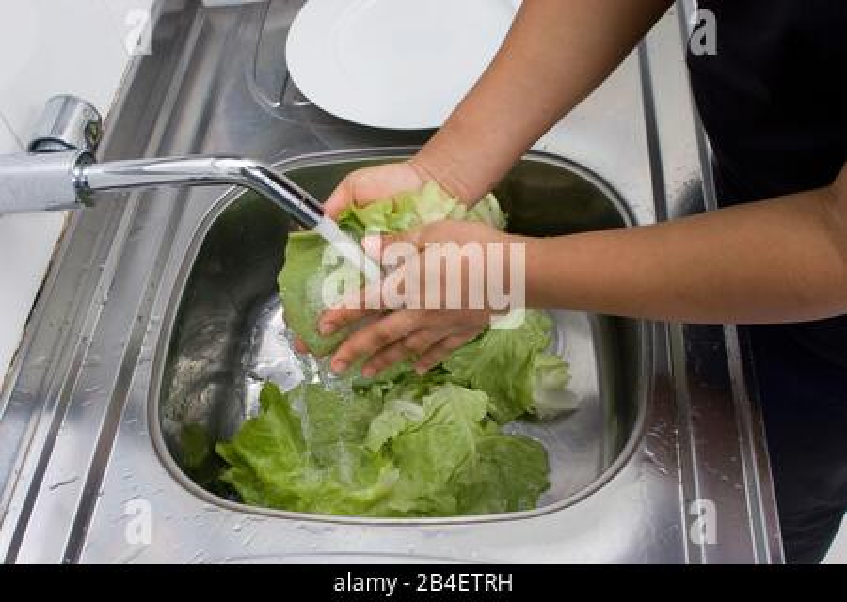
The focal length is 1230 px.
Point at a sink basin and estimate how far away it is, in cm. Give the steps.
Location: (258, 347)
Opposite edges: (168, 332), (642, 328)
Size in pixels = √((642 − 168)² + (332 − 328)²) = 474 px
True size ≈ 35.4 cm
Distance = focal length × true size / size in pixels = 1230 × 35.4 / 474 = 91.9 cm
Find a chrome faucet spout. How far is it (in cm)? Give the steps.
Location: (202, 177)
Opposite edges: (79, 168), (319, 204)
Size in pixels = √((319 − 79)² + (204 − 168)²) = 243 px
True size ≈ 14.6 cm
Distance = focal length × true size / size in pixels = 1230 × 14.6 / 243 = 73.9 cm
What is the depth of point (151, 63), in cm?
98.7
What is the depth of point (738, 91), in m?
0.76
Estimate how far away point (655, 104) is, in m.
0.93
